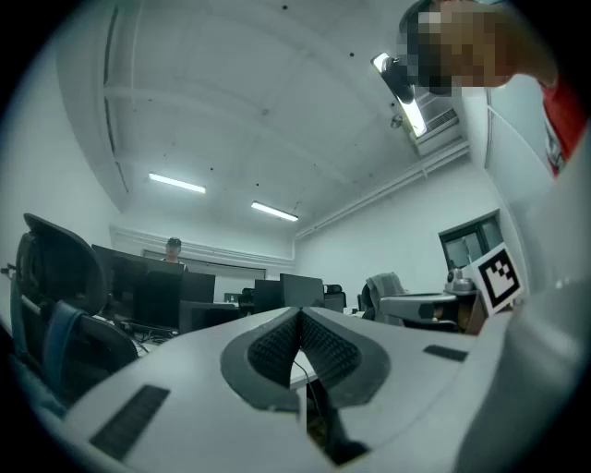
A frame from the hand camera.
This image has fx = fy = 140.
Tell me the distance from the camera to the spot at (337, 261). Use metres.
3.36
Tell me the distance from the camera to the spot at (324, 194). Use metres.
3.48
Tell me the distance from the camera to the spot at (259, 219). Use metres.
4.32
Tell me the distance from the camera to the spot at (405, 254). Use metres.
2.23
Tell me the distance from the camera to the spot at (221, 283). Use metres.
3.57
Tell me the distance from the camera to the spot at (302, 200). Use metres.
3.72
